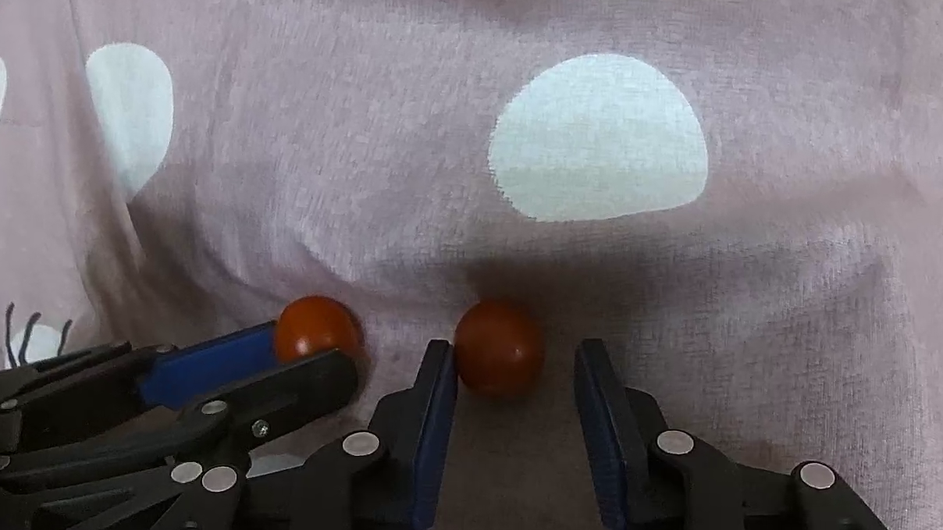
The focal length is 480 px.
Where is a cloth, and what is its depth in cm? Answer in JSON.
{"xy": [723, 33], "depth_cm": 14.0}
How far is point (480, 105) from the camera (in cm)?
15.7
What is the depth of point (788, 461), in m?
0.080
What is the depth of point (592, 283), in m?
0.120
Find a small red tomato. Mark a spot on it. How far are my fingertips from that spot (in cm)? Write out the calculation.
Where the fingertips would meet: at (519, 360), depth ~ 12.9 cm
Small red tomato: at (498, 343), depth ~ 11.6 cm
Forward = object depth - fingertip depth = 11.6 - 12.9 = -1.3 cm
Right of the fingertips ~ -0.5 cm
Down from the fingertips ~ -0.8 cm
Total distance = sqrt(forward**2 + right**2 + down**2) = sqrt((-1.3)**2 + (-0.5)**2 + (-0.8)**2) = 1.6 cm
